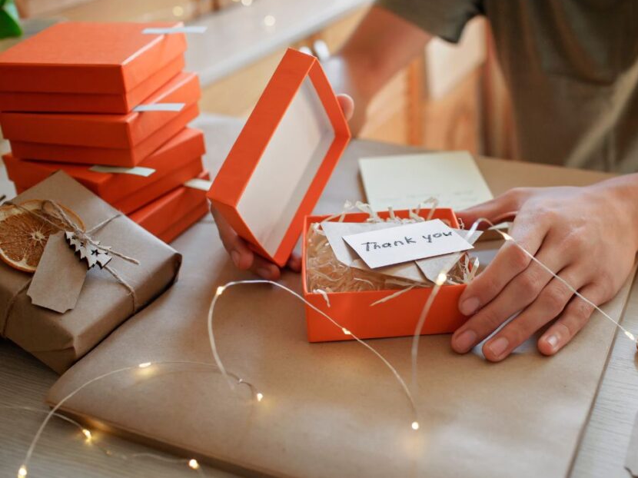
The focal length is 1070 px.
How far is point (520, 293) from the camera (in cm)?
73.5
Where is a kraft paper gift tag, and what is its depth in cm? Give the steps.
Pixel: (58, 277)
Edge pixels: (53, 310), (64, 232)
Size in the image = sqrt((64 - 53)^2 + (310 - 232)^2) = 79 px
Physical size: about 5.4 cm
Depth = focal length * physical size / size in the image = 1070 * 5.4 / 79 = 73.1 cm
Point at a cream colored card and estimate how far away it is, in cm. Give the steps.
Pixel: (423, 180)
Edge pixels: (361, 178), (486, 181)
Size in the image = sqrt((486 - 361)^2 + (181 - 178)^2) = 125 px
Physical size: about 11.1 cm
Depth = focal length * physical size / size in the image = 1070 * 11.1 / 125 = 95.0 cm
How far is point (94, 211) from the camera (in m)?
0.790
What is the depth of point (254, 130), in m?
0.747
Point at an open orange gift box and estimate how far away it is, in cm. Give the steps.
Pixel: (293, 190)
Edge pixels: (257, 104), (387, 335)
Size in the image = sqrt((387 - 257)^2 + (335 - 104)^2) = 265 px
Physical size: about 19.1 cm
Depth = focal length * physical size / size in the image = 1070 * 19.1 / 265 = 77.1 cm
